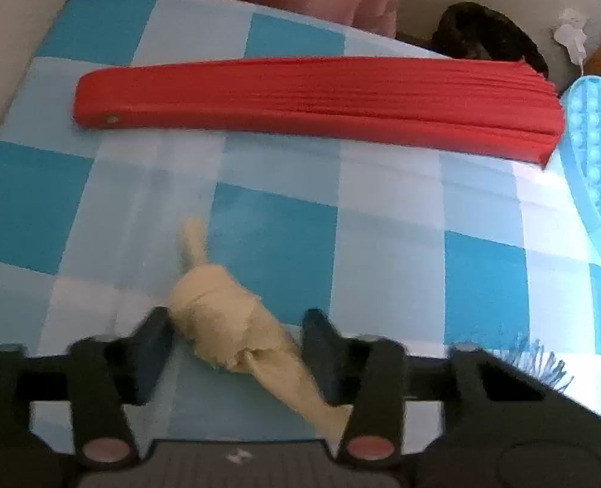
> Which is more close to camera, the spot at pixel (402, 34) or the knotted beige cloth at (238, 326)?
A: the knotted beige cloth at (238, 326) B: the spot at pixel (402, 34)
A
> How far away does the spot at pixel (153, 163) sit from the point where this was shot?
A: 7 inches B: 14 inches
A
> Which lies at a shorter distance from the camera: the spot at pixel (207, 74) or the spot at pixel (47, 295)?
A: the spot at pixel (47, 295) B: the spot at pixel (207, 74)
A
